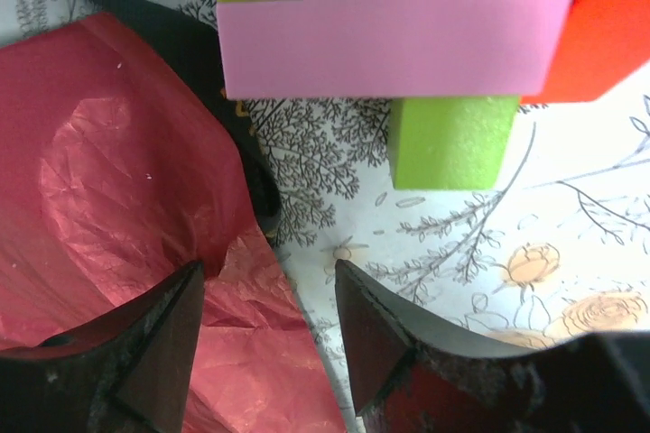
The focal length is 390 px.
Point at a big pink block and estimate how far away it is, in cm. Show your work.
Location: (389, 44)
Opposite edges: (221, 49), (557, 47)
Apparent span = sqrt((557 - 221)**2 + (49 - 47)**2) = 336 px
Physical span ~ 6.4 cm
Depth = focal length * physical span / apparent span = 390 * 6.4 / 336 = 7.4 cm
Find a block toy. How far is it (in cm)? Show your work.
Location: (426, 81)
Opposite edges: (221, 49), (556, 47)
Apparent span = sqrt((556 - 221)**2 + (49 - 47)**2) = 335 px
Physical span ~ 6.4 cm
Depth = focal length * physical span / apparent span = 390 * 6.4 / 335 = 7.5 cm
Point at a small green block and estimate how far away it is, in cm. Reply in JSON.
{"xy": [448, 140], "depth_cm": 9.1}
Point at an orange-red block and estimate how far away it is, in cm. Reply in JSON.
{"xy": [608, 44], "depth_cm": 7.9}
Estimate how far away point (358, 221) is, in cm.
14.0
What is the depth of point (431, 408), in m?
0.062
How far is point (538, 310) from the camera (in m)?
0.152
